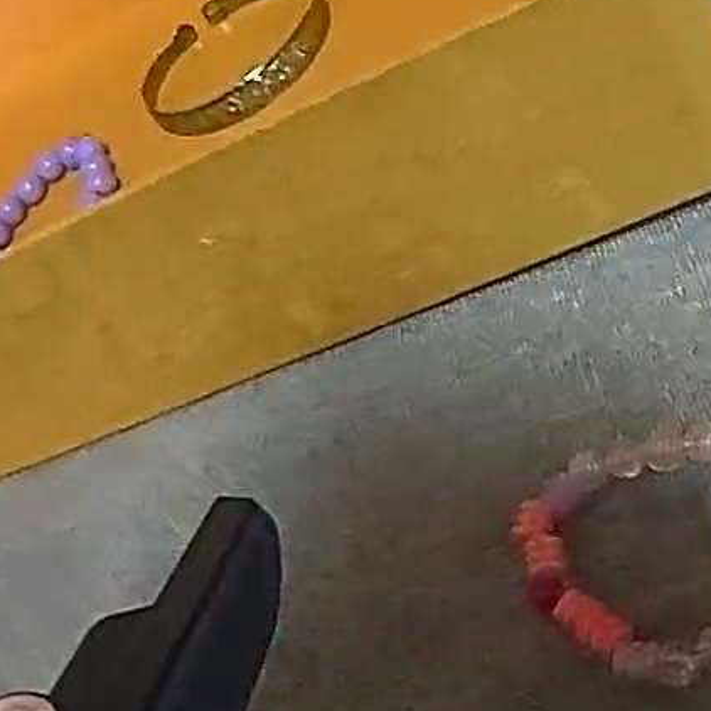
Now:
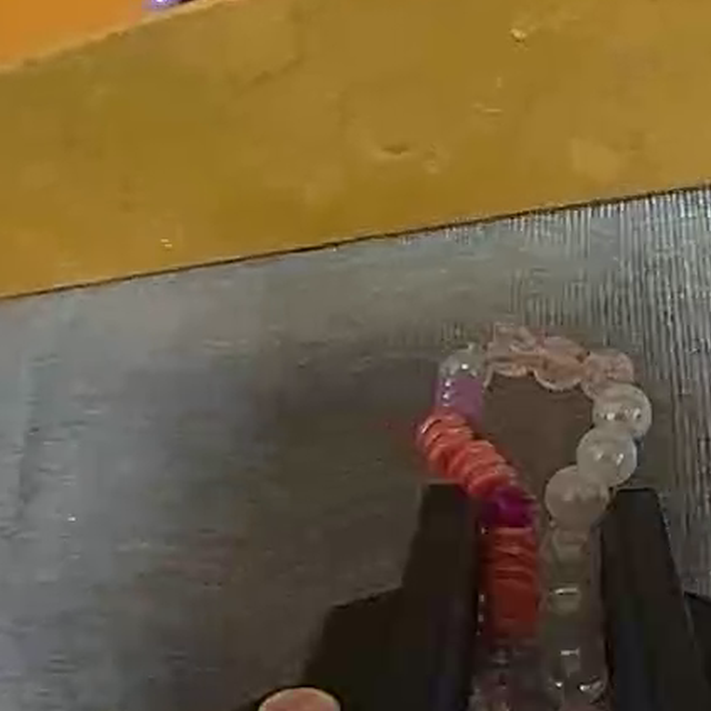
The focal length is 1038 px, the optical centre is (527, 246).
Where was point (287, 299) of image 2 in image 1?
[118, 473]
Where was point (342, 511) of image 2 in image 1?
hidden
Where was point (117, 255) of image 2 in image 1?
out of view
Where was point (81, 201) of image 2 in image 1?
out of view
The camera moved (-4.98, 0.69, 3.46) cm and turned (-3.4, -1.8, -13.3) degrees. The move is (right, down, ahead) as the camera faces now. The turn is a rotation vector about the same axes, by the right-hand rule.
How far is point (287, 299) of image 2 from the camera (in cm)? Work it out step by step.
Match in image 1: (118, 473)
Lens distortion: too large to triangulate
Depth ≈ 19.4 cm
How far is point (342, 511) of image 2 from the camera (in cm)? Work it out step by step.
Match in image 1: hidden, so can't triangulate
Depth ≈ 16.4 cm
